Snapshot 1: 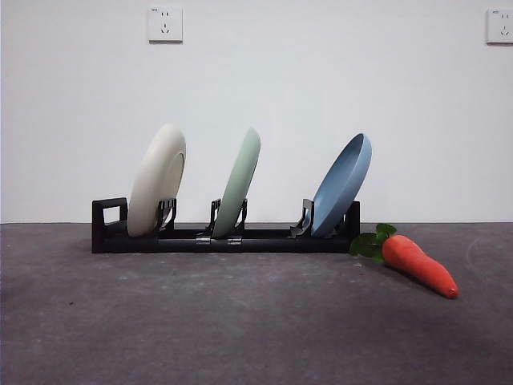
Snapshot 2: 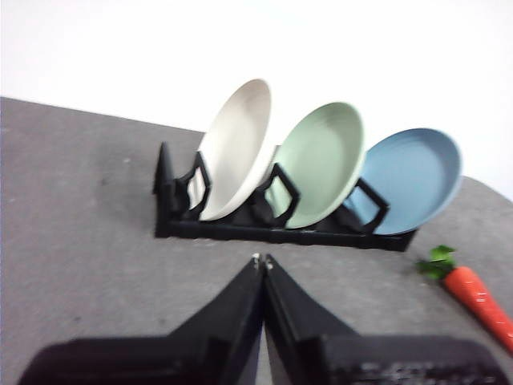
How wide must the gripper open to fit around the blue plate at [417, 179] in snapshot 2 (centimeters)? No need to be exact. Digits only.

13

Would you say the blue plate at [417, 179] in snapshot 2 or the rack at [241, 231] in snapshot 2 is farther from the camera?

blue plate

